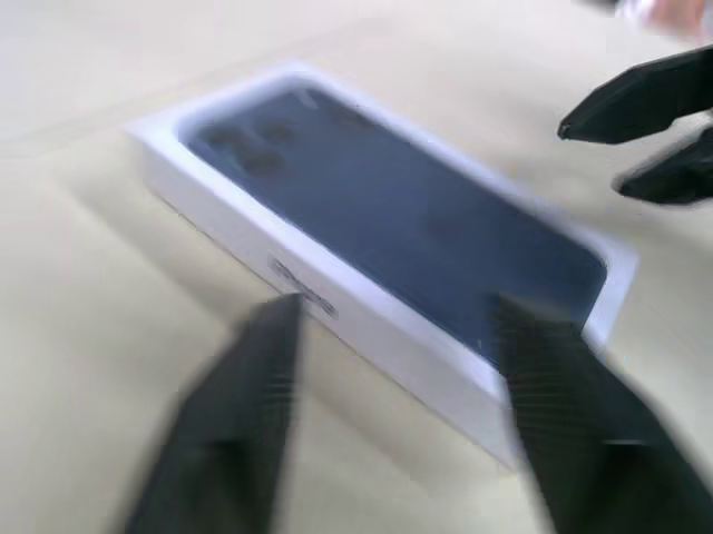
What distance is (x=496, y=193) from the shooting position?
17.5 centimetres

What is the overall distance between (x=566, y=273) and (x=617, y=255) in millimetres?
28

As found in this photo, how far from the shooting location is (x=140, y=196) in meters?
0.177

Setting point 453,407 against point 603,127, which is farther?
point 603,127

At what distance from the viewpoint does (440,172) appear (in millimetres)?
175

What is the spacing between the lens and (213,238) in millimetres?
167

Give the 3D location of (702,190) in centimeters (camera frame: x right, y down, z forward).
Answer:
(11.4, -2.6, 14.3)

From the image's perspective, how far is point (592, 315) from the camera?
144mm

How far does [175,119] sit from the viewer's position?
164mm

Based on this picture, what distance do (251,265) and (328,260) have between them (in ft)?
0.127

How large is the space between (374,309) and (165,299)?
75 millimetres

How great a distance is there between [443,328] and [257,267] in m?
0.070

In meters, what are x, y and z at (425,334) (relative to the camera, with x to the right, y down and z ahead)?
(0.019, 0.018, 0.124)

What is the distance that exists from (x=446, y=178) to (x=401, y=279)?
60mm

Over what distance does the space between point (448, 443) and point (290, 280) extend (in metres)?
0.073

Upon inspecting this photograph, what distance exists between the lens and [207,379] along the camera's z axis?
0.241ft

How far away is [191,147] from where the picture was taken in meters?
0.157

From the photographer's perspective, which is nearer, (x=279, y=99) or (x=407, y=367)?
(x=407, y=367)

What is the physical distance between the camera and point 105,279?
0.151 meters

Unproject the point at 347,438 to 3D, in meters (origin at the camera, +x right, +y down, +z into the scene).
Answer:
(-0.003, 0.051, 0.131)
